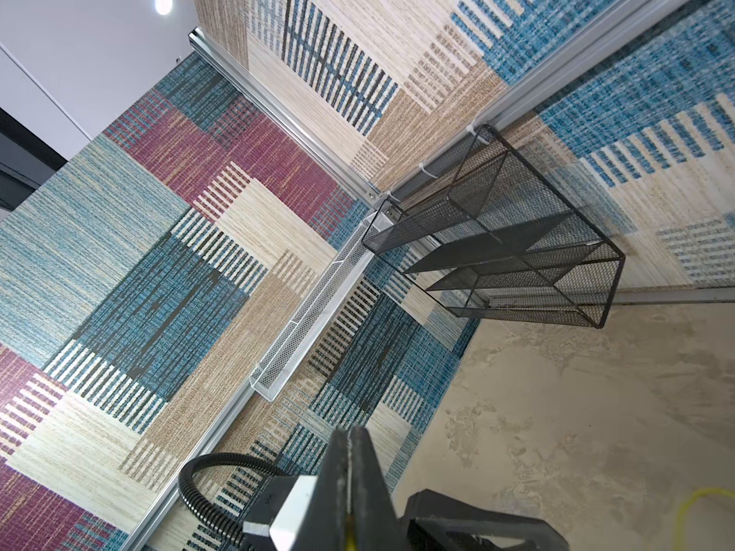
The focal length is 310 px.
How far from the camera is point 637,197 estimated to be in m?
0.448

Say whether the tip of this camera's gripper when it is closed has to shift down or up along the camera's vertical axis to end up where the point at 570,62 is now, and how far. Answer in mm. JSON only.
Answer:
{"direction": "up", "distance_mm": 251}

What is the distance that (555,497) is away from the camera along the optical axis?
0.452 meters

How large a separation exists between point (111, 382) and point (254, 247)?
0.373m

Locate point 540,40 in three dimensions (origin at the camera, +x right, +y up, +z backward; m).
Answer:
(0.194, 0.249, -0.360)

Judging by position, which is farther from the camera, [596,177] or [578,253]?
[578,253]

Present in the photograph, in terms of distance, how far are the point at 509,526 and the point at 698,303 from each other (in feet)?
1.661

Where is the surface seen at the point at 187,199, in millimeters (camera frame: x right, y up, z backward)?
(-398, 158, -658)

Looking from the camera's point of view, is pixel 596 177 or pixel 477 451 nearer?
pixel 596 177

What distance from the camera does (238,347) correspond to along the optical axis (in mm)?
672

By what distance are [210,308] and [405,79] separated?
0.563m

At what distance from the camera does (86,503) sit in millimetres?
551

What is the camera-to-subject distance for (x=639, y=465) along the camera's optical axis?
0.404m

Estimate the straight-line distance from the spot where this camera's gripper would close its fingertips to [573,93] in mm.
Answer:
466

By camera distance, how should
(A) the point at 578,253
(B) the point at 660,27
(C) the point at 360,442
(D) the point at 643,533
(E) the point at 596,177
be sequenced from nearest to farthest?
(C) the point at 360,442 < (B) the point at 660,27 < (D) the point at 643,533 < (E) the point at 596,177 < (A) the point at 578,253

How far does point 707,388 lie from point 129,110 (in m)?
1.048

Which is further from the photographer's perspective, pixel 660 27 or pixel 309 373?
pixel 309 373

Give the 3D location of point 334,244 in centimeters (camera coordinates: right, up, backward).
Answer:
(-8.5, 7.3, -77.7)

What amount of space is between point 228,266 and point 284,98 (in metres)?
0.381

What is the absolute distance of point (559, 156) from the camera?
46.6 cm

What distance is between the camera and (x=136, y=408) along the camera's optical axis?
0.592m

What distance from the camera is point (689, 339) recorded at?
0.446 meters

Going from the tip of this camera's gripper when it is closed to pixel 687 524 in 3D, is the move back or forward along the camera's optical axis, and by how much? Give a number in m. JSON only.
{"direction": "forward", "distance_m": 0.250}

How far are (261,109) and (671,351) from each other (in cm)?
87.2

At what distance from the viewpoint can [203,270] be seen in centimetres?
65.8

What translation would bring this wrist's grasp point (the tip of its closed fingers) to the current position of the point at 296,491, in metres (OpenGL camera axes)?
(-0.030, -0.056, -0.066)

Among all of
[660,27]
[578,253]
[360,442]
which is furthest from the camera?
[578,253]
